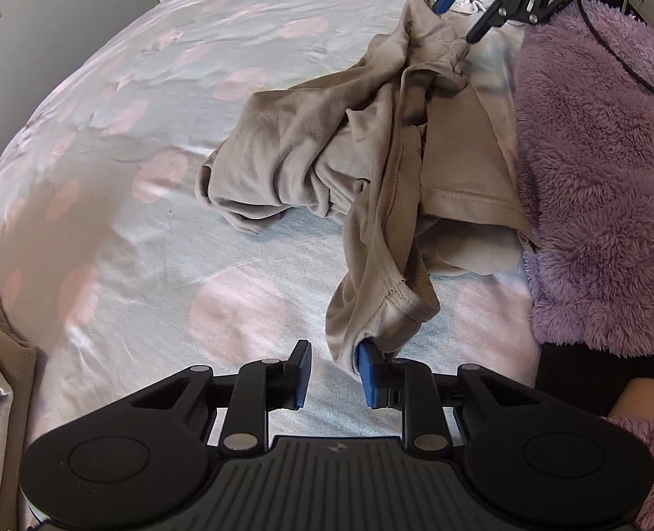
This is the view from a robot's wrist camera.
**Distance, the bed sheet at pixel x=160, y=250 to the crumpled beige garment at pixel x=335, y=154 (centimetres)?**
Close to 16.7 cm.

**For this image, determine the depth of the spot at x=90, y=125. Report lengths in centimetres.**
Somewhere near 39.8 cm.

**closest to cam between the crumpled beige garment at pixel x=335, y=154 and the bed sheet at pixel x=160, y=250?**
The crumpled beige garment is in front.

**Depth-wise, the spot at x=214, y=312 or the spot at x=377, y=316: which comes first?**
The spot at x=377, y=316 is closer to the camera.

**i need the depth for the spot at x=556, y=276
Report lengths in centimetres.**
Estimated at 15.7 cm.

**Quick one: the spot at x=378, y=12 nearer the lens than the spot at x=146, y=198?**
No

